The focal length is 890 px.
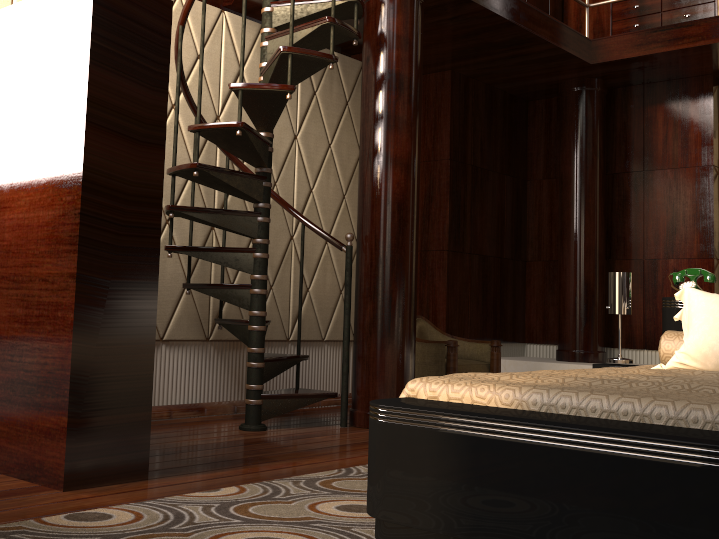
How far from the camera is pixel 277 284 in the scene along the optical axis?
4.99m

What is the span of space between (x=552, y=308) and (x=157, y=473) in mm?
4199

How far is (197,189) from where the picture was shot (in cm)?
453

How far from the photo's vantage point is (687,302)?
10.6 ft

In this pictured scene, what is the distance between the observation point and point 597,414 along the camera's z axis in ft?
6.66

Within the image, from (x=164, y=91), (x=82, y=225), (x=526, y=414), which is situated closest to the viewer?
(x=526, y=414)

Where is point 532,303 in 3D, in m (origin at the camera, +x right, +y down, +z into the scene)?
(1.28, 0.25, 6.64)

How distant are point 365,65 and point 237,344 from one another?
1.62 metres

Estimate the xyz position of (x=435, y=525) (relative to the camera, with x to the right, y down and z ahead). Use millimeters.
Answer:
(166, 563, 1993)

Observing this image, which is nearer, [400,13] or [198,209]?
[198,209]

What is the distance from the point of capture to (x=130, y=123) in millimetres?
2737

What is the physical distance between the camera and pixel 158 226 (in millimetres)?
2822

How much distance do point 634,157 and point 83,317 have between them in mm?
4607

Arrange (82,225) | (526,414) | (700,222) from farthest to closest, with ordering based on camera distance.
(700,222) → (82,225) → (526,414)

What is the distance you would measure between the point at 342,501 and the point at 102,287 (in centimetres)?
95

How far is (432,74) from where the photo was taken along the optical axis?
19.8 ft

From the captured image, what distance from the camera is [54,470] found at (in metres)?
2.59

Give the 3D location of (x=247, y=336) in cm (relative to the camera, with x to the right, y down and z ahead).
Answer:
(-52, 31, 412)

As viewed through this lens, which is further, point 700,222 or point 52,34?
point 700,222

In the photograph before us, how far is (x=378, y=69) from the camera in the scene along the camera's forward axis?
14.4 feet

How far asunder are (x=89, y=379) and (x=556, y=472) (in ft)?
4.74

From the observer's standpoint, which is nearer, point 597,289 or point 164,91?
point 164,91

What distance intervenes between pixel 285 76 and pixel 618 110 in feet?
10.5
